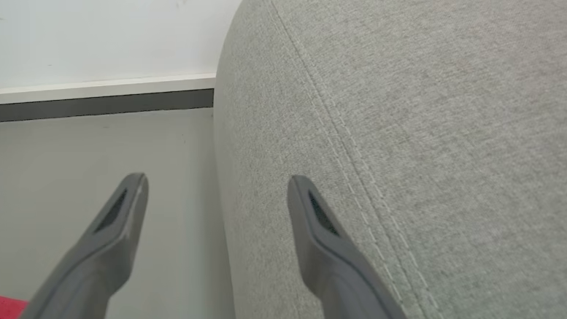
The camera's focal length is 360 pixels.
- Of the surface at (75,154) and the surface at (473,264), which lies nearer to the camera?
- The surface at (473,264) is in front.
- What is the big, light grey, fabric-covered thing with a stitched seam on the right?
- Upholstered furniture, like a sofa or padded seat
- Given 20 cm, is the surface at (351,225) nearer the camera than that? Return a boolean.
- True
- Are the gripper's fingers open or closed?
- Open
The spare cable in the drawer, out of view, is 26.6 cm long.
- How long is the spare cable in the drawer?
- 26.6 cm
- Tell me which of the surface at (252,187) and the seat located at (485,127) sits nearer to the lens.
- The closer one is the seat located at (485,127).
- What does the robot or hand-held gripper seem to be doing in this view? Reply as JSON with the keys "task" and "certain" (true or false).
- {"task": "moving near a piece of upholstered furniture, exact task unclear", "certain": false}
